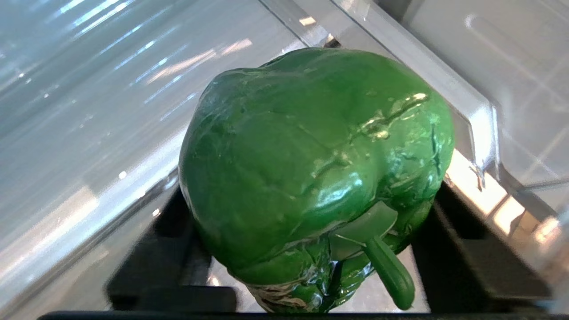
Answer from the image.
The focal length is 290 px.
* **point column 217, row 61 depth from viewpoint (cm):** 29.3
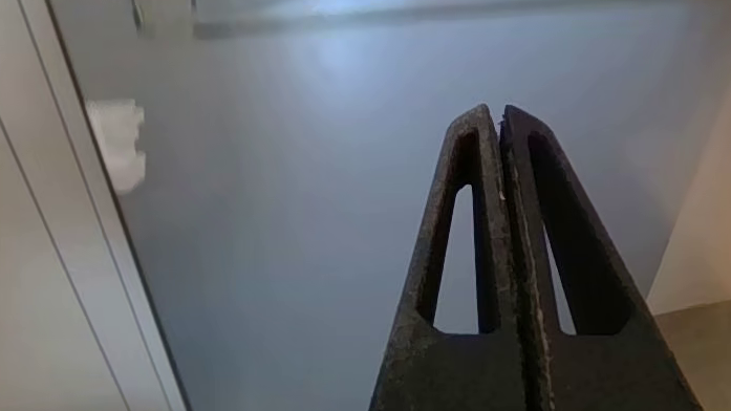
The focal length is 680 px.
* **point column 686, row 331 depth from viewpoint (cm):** 121.0
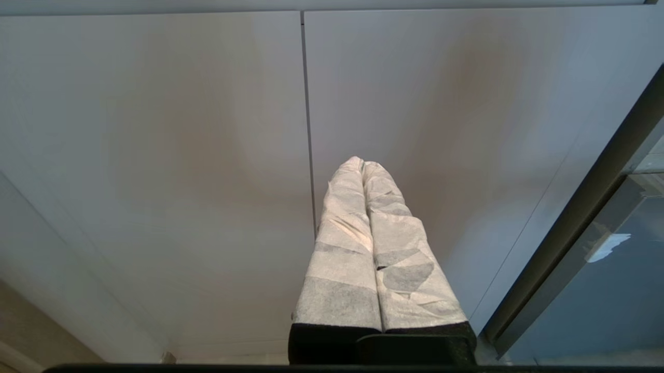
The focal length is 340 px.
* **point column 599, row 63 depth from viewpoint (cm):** 47.8
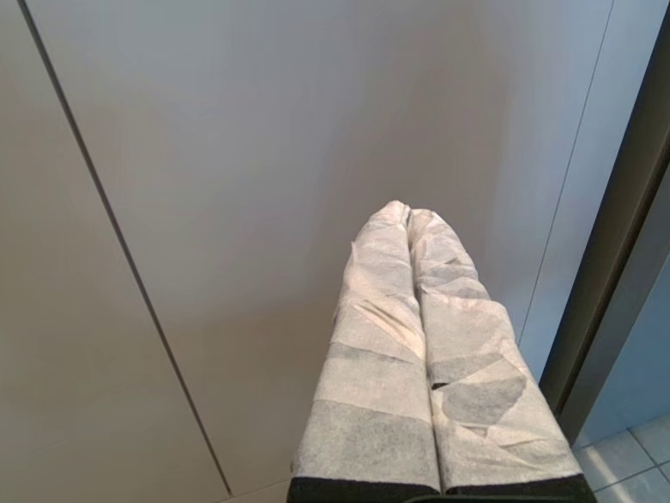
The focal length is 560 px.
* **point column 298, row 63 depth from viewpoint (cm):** 42.5
